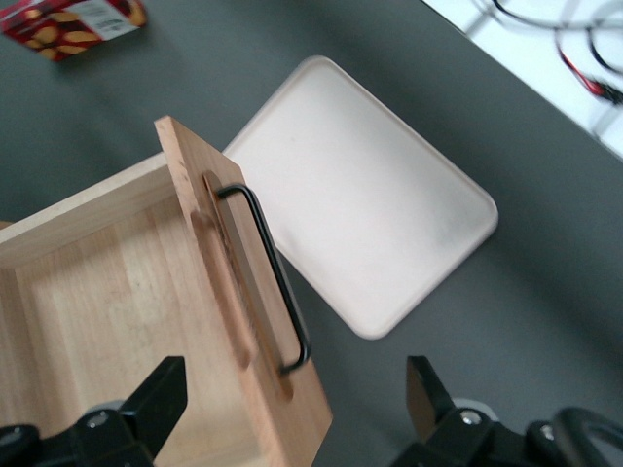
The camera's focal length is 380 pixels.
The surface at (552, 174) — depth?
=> approx. 51.5 cm
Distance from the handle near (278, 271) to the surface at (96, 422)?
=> approx. 20.4 cm
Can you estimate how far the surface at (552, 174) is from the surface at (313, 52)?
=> approx. 40.4 cm
